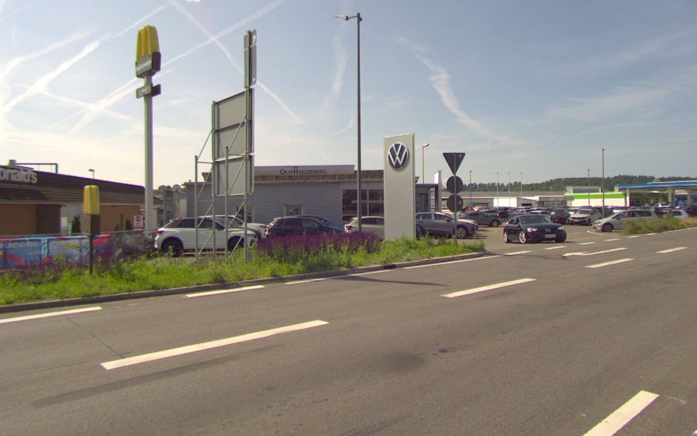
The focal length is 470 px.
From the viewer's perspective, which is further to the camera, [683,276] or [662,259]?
[662,259]

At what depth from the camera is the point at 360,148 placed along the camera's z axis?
16323mm

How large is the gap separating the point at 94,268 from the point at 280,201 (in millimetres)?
19440

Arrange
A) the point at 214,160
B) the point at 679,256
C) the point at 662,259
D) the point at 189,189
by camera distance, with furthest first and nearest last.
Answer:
the point at 189,189
the point at 679,256
the point at 662,259
the point at 214,160

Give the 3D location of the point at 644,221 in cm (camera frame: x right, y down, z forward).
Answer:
(1709, 16, 2763)

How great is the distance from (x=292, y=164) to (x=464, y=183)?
15656 millimetres

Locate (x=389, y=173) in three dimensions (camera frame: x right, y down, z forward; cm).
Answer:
(146, -157, 1687)

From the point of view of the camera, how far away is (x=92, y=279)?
8.53 m

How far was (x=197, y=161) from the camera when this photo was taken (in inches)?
477

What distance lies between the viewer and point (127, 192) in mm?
40014

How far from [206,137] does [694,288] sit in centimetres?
1116

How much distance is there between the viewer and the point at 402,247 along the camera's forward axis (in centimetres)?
1366

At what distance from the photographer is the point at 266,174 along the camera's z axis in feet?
96.5

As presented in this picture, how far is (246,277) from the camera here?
31.5ft

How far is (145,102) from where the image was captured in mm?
30901

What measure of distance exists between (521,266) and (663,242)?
10735 millimetres

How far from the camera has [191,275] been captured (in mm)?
9176

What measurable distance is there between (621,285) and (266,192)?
22621 millimetres

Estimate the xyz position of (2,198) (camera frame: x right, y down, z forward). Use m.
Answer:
(-15.23, -0.82, 20.05)

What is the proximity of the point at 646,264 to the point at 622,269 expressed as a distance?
1.50 metres

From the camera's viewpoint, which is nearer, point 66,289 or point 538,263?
point 66,289

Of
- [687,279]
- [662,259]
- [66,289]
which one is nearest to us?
[66,289]
